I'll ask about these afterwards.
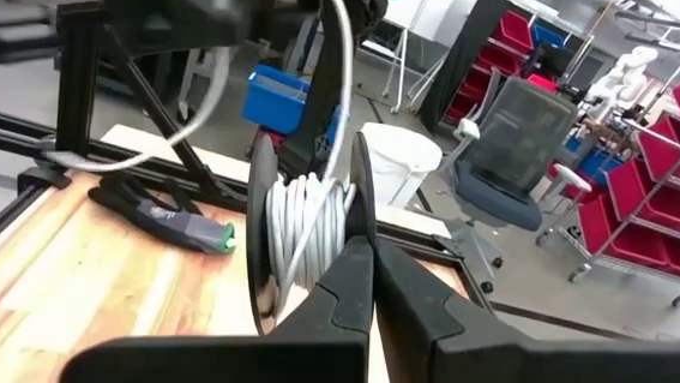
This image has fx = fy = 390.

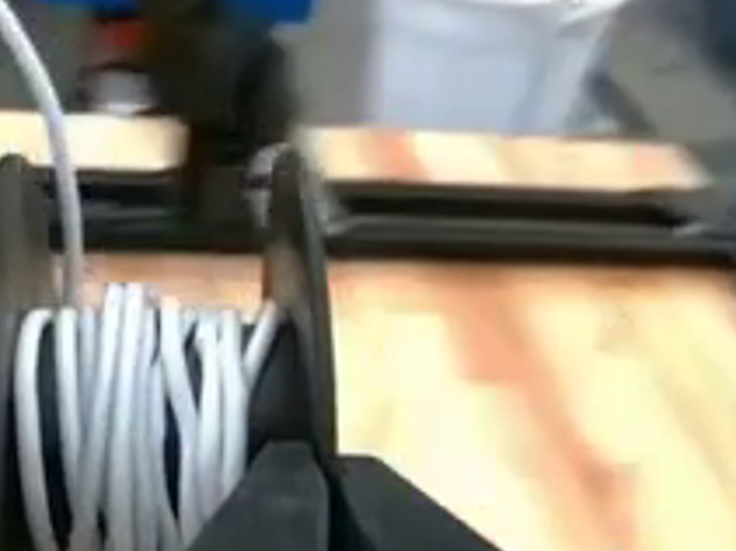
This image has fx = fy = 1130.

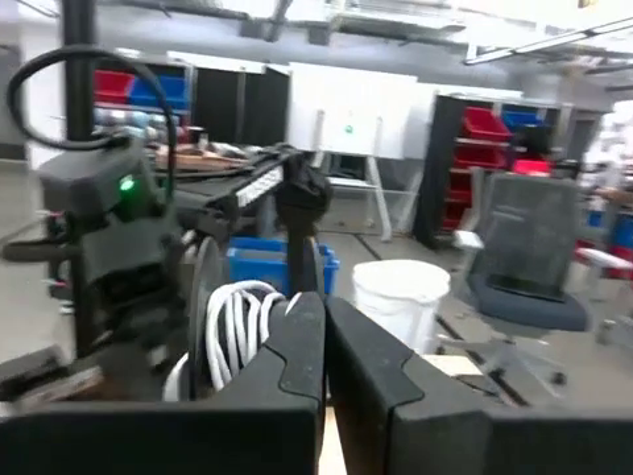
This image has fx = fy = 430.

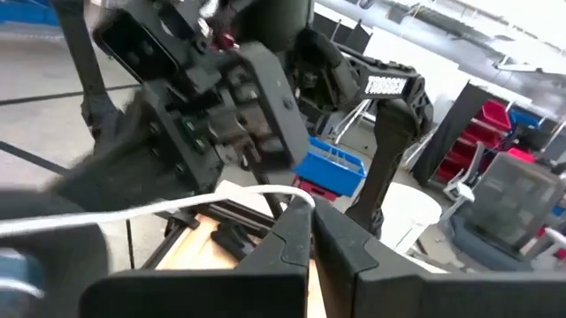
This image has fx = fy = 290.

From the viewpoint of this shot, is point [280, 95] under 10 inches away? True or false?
true
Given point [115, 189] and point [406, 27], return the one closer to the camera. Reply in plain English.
Point [115, 189].
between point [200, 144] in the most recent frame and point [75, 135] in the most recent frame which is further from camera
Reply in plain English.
The more distant is point [75, 135] in the most recent frame.
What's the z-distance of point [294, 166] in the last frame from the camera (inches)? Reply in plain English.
The depth is 5.1 inches.
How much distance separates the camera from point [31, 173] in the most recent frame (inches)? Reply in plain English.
Roughly 62.5 inches from the viewpoint.
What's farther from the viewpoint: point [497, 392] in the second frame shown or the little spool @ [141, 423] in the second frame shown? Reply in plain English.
Point [497, 392] in the second frame shown is further away.
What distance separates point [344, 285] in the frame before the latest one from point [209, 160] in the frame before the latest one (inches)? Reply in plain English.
Estimated: 61.4 inches.
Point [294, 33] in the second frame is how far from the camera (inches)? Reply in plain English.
Approximately 115.2 inches.
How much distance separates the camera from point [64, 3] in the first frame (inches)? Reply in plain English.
Estimated at 7.2 inches.
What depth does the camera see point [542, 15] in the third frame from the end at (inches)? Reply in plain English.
Approximately 71.3 inches.
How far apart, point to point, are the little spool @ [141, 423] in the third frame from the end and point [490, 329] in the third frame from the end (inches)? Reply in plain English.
Close to 23.8 inches.
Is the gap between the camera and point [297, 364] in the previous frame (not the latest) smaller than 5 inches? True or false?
true
